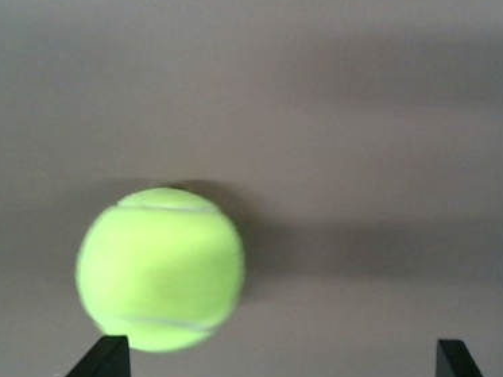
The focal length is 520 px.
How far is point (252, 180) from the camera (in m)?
0.255
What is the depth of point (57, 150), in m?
0.247
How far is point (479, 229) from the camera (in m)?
0.266
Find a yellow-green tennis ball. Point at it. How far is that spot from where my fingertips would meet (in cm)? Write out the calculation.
Where the fingertips would meet: at (287, 350), depth ≈ 16.4 cm
Yellow-green tennis ball: at (159, 269), depth ≈ 21.9 cm
Ahead = object depth − fingertip depth = 21.9 − 16.4 = 5.5 cm
Right of the fingertips ≈ -5.7 cm
Down from the fingertips ≈ -1.4 cm
Distance = √(ahead² + right² + down²) = √(5.5² + (-5.7)² + (-1.4)²) = 8.0 cm
